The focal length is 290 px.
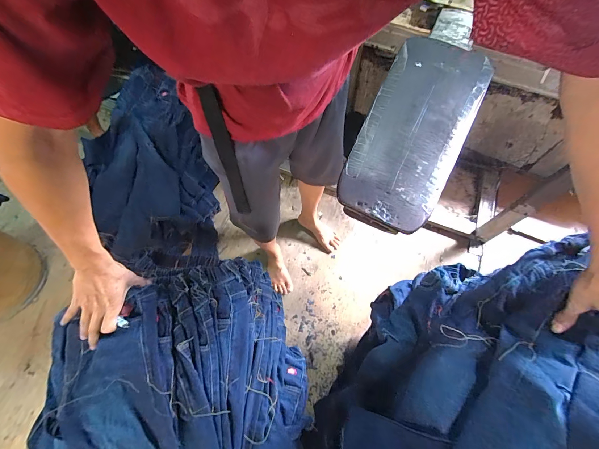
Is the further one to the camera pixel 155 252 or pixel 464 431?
pixel 155 252

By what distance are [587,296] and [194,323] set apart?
663mm

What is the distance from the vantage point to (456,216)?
1.455 m

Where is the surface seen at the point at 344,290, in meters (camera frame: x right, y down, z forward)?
(0.203, 0.300, 1.296)

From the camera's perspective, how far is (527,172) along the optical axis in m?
1.457

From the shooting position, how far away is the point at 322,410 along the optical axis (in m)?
1.077

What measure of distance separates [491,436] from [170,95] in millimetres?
1456

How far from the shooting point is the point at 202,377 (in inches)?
21.34

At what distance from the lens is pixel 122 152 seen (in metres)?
1.263

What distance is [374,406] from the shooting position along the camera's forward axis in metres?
0.654

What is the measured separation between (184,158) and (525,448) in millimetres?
1398

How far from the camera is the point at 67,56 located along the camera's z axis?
23.5cm

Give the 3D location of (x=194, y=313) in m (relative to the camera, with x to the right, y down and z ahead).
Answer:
(-0.210, 0.179, 0.573)

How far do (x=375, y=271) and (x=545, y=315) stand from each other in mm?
881

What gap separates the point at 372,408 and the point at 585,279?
485 mm

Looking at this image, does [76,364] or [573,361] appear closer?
[573,361]

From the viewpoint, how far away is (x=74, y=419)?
536 millimetres

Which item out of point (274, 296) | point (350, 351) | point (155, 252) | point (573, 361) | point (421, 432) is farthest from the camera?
point (155, 252)

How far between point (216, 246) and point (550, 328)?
124.6cm

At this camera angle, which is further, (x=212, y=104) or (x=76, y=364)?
(x=76, y=364)

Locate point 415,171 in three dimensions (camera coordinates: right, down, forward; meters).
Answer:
(0.197, -0.091, 0.484)

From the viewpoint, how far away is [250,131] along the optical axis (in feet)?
1.825

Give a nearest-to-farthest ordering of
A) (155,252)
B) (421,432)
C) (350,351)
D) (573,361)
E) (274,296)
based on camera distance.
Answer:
(573,361) < (421,432) < (274,296) < (350,351) < (155,252)
